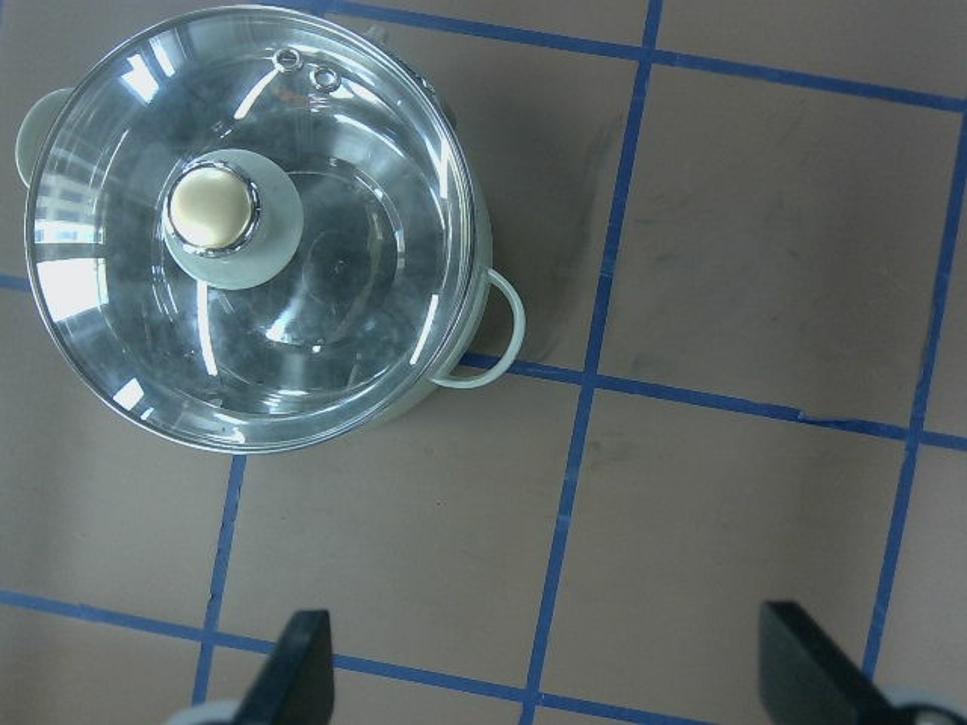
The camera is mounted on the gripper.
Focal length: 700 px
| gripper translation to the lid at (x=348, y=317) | 10 cm left, 6 cm up, 30 cm forward |
